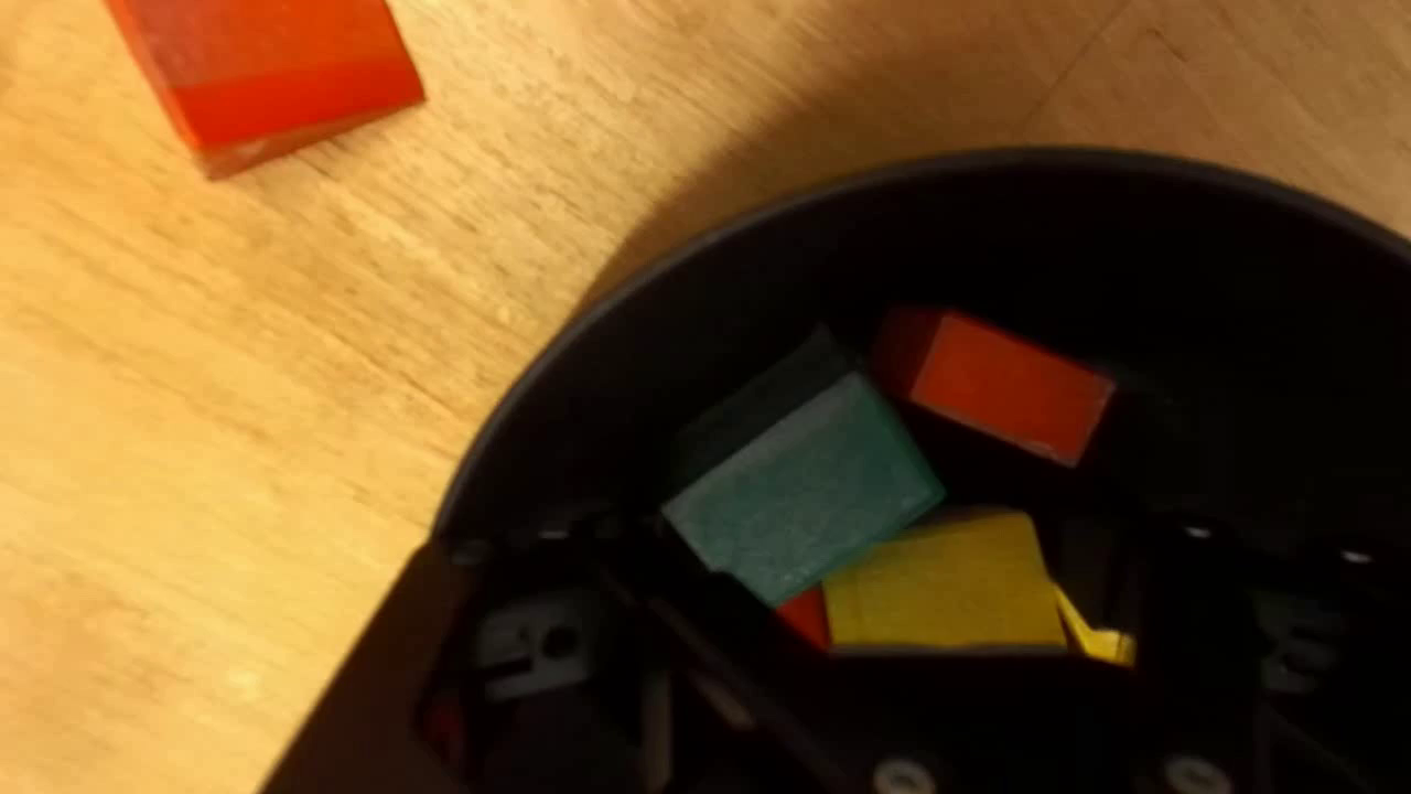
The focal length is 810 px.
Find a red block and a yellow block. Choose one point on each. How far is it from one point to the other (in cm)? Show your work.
Red block: at (1009, 386), depth ~ 13.5 cm
Yellow block: at (943, 585), depth ~ 14.5 cm
Offset across the image ~ 3.6 cm
Depth offset = 14.5 - 13.5 = 1.0 cm
Distance = sqrt(offset across the image**2 + depth offset**2) = sqrt(3.6**2 + 1.0**2) = 3.7 cm
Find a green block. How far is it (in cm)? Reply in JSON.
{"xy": [810, 484], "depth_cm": 13.3}
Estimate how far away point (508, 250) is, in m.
0.162
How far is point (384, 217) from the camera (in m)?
0.159
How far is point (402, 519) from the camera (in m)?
0.181
